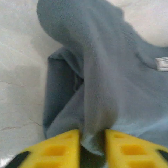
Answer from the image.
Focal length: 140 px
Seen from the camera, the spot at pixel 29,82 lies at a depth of 132mm.
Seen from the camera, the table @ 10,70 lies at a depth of 125mm.
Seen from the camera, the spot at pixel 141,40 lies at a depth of 174mm.
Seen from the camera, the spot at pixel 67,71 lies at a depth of 144mm.
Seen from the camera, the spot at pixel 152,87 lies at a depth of 158mm.
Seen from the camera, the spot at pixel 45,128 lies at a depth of 137mm.
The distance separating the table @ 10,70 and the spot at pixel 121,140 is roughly 110mm.
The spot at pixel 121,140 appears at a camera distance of 72mm.
